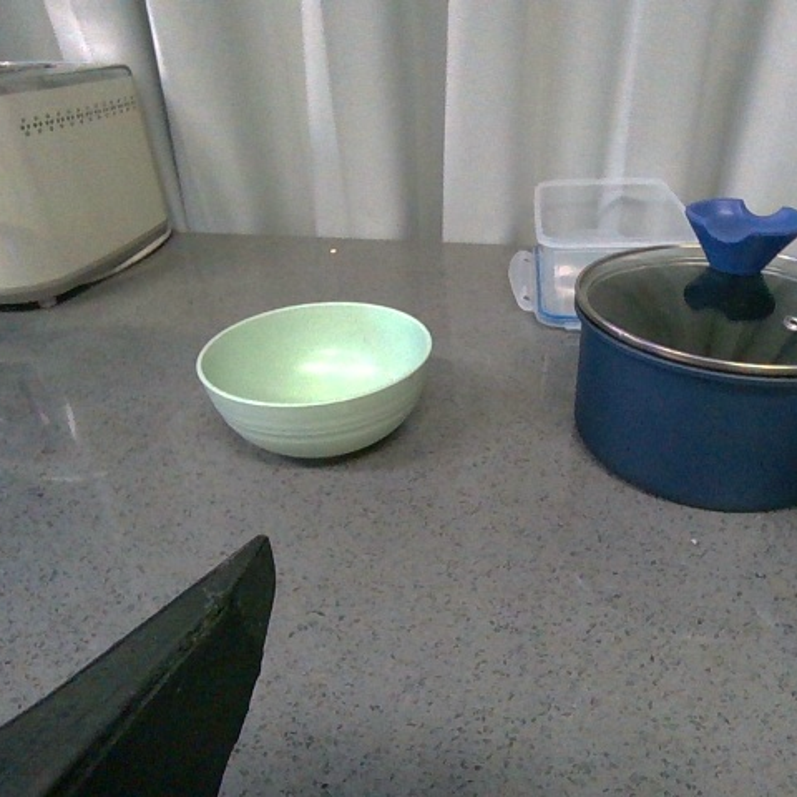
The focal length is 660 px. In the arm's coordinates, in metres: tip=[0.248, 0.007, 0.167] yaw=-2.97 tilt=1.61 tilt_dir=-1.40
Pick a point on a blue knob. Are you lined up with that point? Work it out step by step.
Blue knob: pixel (744, 233)
Spot straight below the gripper: below the picture
Gap right in the picture ≈ 0.123 m
Gap up in the picture ≈ 0.252 m
Picture right, in the arm's axes = (cos(yaw), sin(yaw)) = (cos(-2.97), sin(-2.97)) = (-0.985, -0.171)
Picture up, in the arm's axes = (-sin(yaw), cos(yaw)) = (0.171, -0.985)
Move = gap right · picture right + gap up · picture up = 0.123 · (-0.985, -0.171) + 0.252 · (0.171, -0.985) = (-0.078, -0.269) m
Goal = tip + move = (0.248, 0.007) + (-0.078, -0.269) = (0.170, -0.262) m
Length of the move = √((-0.078)² + (-0.269)²) = 0.280 m
Lined up (within 0.02 m)? 0.280 ≥ 0.02, so no
